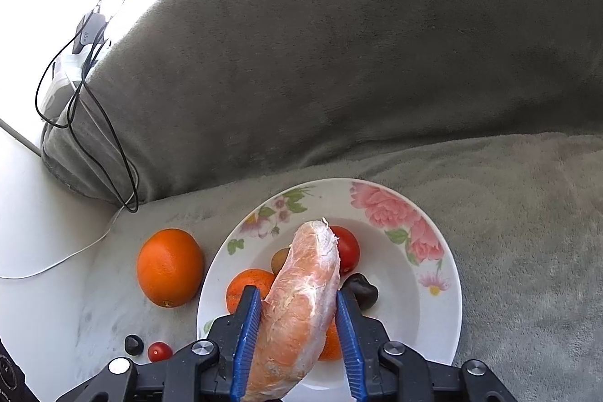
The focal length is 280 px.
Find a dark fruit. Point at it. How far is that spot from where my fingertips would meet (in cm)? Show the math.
Where the fingertips would meet: pixel (297, 301), depth ≈ 12.9 cm
Dark fruit: pixel (361, 289), depth ≈ 15.8 cm
Ahead = object depth - fingertip depth = 15.8 - 12.9 = 2.9 cm
Right of the fingertips ≈ 3.8 cm
Down from the fingertips ≈ 0.2 cm
Distance = √(ahead² + right² + down²) = √(2.9² + 3.8² + 0.2²) = 4.8 cm
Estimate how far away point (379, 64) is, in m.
0.17
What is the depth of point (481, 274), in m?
0.14
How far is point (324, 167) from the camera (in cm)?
24.2
